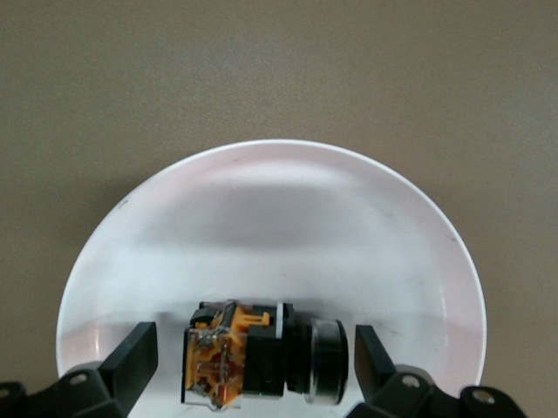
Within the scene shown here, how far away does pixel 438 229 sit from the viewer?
0.468 feet

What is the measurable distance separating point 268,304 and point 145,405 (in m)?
0.078

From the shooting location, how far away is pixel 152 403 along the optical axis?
0.530ft

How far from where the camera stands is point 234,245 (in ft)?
0.504

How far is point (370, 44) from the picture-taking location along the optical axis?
14.6 centimetres

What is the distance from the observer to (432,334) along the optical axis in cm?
16.1

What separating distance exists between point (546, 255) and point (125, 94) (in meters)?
0.212

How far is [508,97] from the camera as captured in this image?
154mm

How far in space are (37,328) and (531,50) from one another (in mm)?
259

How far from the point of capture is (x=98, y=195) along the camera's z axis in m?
0.148

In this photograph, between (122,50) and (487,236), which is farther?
(487,236)

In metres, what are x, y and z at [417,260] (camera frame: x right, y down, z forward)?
(0.063, 0.023, 0.155)

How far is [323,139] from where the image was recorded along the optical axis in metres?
0.151

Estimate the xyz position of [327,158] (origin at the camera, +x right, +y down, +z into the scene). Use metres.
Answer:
(0.019, -0.021, 0.137)

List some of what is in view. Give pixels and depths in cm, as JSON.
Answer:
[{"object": "pale pink plate", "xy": [279, 226], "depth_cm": 15.3}, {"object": "orange switch", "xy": [261, 361], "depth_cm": 13.4}]

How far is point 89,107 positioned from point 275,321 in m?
0.121

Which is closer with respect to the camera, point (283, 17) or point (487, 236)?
point (283, 17)
